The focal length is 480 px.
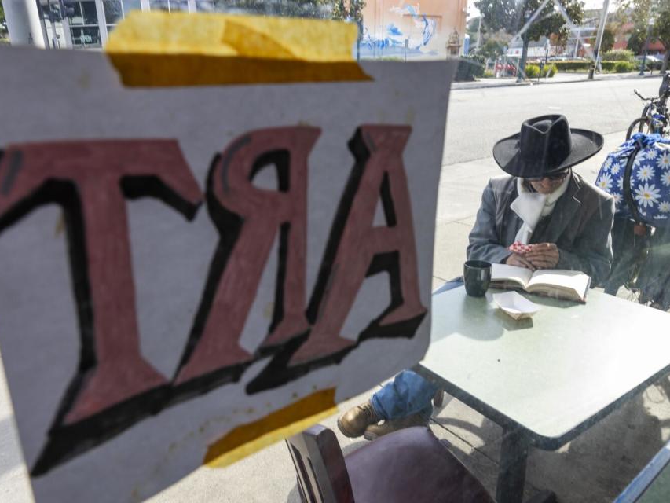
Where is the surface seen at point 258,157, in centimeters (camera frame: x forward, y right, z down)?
(37, -6, -7)

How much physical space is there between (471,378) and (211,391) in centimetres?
93

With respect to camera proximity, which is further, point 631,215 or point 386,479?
point 631,215

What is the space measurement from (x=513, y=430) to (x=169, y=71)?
1.04m

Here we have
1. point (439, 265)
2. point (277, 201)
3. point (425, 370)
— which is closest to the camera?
point (277, 201)

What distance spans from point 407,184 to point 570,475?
1.78 m

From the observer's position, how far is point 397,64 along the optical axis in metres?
0.43

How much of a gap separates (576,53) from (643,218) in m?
0.80

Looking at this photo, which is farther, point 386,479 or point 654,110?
point 654,110

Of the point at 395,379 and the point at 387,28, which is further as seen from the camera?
the point at 395,379

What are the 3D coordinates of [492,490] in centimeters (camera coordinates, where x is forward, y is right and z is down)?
(173, 56, 85)

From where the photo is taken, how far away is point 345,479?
791 mm

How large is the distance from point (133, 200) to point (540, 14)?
145cm

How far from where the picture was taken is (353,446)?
6.20ft

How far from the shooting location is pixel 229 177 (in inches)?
14.2

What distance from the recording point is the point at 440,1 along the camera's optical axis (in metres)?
0.58

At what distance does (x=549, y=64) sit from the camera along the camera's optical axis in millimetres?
2731

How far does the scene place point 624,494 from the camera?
865 mm

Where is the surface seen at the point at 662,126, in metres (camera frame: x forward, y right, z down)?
(4.28, 2.84, -1.08)

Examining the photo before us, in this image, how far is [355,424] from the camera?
1.87 m

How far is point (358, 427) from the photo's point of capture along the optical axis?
1879mm

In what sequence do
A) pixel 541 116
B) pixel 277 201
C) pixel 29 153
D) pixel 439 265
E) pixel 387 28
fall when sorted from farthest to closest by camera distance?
pixel 439 265
pixel 541 116
pixel 387 28
pixel 277 201
pixel 29 153

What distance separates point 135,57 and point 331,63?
0.16 m
